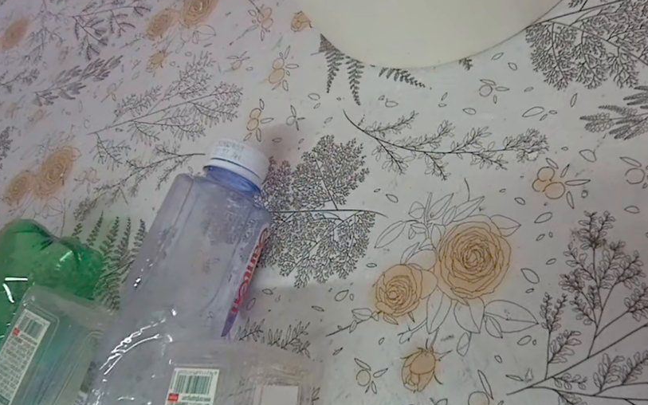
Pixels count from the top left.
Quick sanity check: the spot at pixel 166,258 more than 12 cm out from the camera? yep
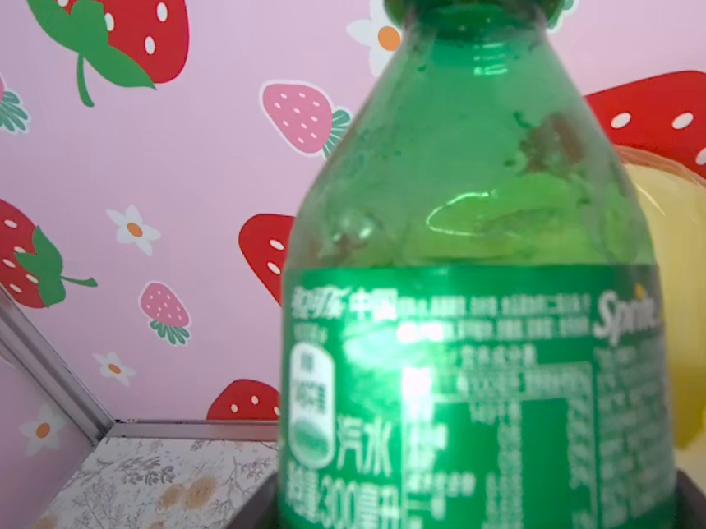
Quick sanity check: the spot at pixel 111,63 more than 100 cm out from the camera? nope
